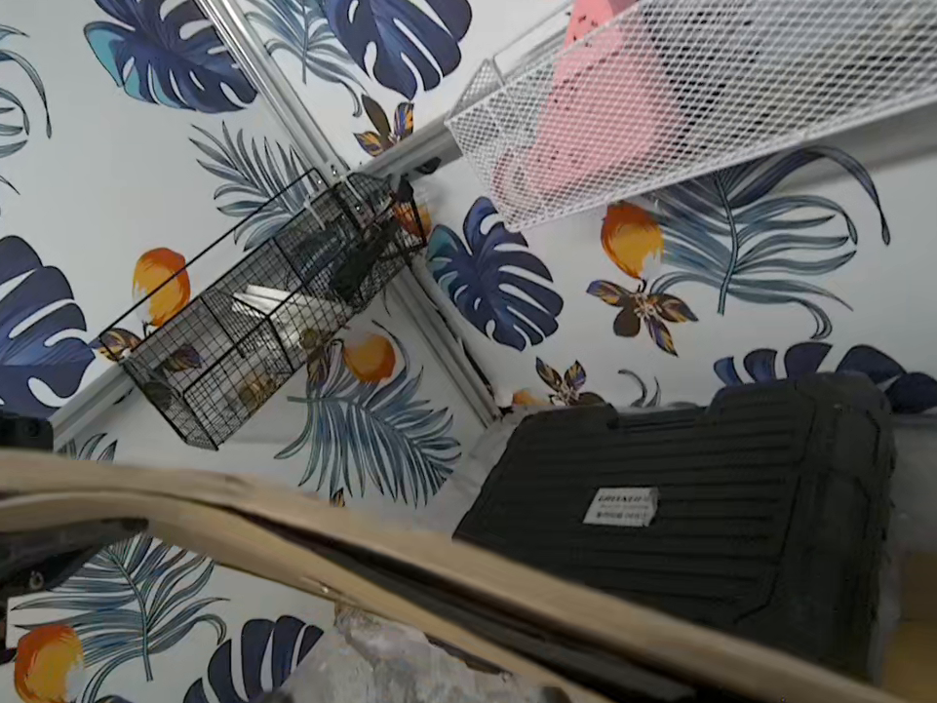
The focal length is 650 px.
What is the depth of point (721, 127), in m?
0.402
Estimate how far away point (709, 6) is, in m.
0.420
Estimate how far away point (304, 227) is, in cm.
87.0
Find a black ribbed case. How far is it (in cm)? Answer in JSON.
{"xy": [675, 510], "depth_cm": 53.1}
